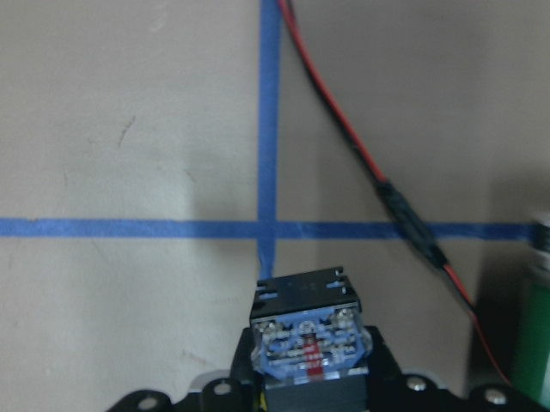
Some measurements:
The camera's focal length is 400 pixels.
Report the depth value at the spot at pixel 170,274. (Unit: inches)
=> roughly 8.8 inches
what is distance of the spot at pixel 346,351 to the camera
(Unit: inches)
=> roughly 4.7 inches
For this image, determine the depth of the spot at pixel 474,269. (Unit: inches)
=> roughly 9.1 inches
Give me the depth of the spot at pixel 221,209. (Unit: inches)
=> roughly 8.6 inches
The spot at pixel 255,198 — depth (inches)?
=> roughly 8.6 inches
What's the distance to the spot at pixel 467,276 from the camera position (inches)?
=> roughly 9.2 inches
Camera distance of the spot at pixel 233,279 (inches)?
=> roughly 8.9 inches
